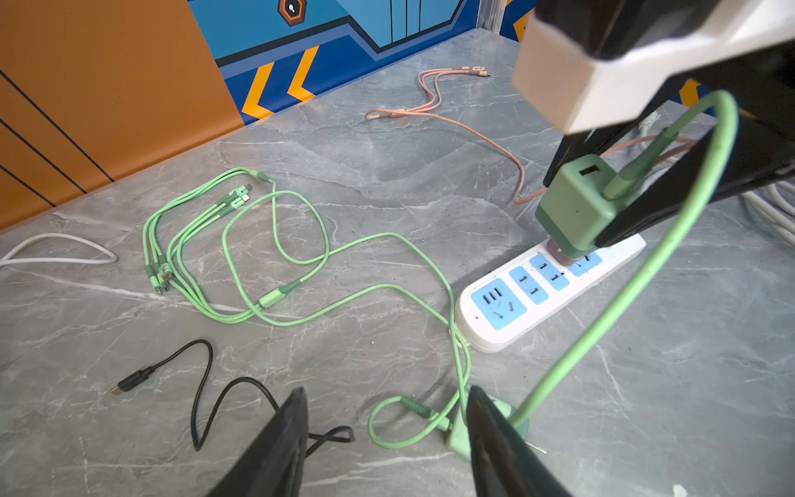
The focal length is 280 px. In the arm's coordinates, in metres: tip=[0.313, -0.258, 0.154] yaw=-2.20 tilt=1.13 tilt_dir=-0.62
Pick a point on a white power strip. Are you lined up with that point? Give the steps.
White power strip: pixel (531, 287)
Going straight down, the gripper lands at: (394, 439)
Error right in the picture ≈ 0.119 m
Error up in the picture ≈ 0.100 m
Picture right, in the arm's axes = (cos(yaw), sin(yaw)) = (cos(-2.20), sin(-2.20)) = (-0.589, -0.808)
Picture up, in the arm's axes = (-sin(yaw), cos(yaw)) = (0.808, -0.589)
Move = error right × picture right + error up × picture up = 0.119 × (-0.589, -0.808) + 0.100 × (0.808, -0.589) = (0.011, -0.155) m
Goal = tip + move = (0.313, -0.258) + (0.011, -0.155) = (0.324, -0.413) m
Length of the move = √(0.011² + (-0.155)²) = 0.155 m
Lined up (within 0.02 m)? 0.155 ≥ 0.02, so no
